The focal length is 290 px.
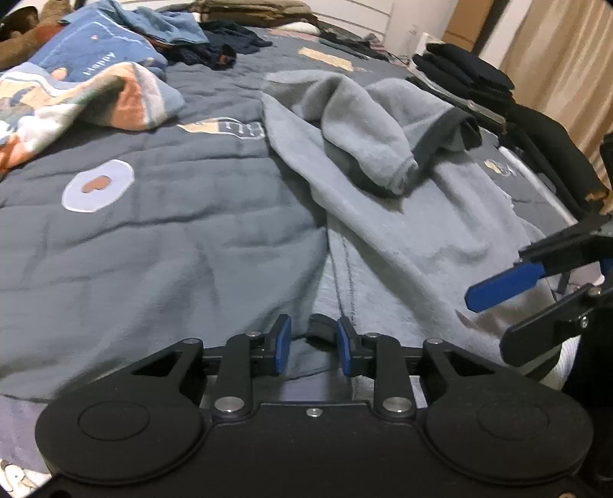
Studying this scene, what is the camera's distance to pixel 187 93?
13.26 inches

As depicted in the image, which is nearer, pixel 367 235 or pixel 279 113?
pixel 367 235

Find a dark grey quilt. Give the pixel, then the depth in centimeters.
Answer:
(161, 245), 17.3 centimeters

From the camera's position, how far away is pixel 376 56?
1.193m

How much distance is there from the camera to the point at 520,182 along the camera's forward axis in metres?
0.525

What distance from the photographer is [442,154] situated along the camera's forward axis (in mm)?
317

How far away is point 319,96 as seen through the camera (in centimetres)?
28.0

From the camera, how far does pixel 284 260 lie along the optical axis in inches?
7.84

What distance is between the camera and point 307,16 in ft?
3.991

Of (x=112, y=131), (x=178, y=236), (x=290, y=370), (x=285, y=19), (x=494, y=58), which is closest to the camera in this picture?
(x=290, y=370)

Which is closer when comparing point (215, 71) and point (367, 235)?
point (367, 235)

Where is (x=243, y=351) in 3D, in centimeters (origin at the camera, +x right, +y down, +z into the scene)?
(-2.4, 3.3, 9.0)

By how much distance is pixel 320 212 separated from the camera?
242 mm

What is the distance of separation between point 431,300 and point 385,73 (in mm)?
1051

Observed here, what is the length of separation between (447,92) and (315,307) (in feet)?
3.133

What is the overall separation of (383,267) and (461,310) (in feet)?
0.256

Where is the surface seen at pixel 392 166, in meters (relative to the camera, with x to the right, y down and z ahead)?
(0.063, -0.070, 0.220)

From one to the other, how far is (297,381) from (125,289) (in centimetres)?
11.6
